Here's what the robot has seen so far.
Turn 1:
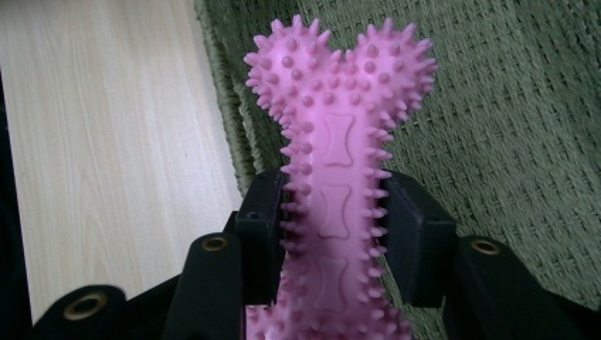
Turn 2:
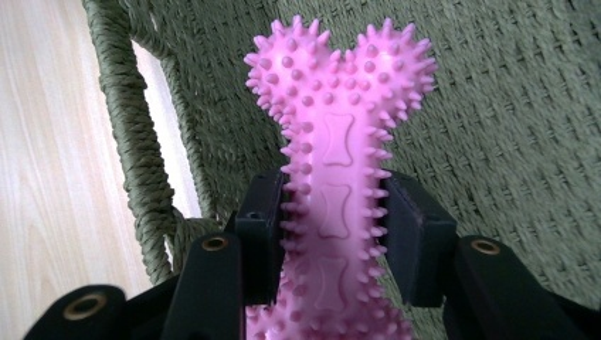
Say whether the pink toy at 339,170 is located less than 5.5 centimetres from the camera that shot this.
no

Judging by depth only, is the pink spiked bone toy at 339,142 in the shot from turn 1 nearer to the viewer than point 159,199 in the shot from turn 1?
yes

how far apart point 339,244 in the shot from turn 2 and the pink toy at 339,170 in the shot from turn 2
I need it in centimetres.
Roughly 1.7 centimetres in a straight line.

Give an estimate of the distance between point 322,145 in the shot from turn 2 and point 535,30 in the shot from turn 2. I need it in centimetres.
That's roughly 19.8 centimetres.

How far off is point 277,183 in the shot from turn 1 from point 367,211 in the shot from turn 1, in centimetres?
They're about 2.5 centimetres apart.

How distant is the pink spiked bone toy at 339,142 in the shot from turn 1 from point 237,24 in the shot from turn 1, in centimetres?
Somewhere around 24.2 centimetres.

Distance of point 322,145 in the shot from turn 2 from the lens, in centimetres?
7.5 centimetres or so.

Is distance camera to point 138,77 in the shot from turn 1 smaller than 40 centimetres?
yes

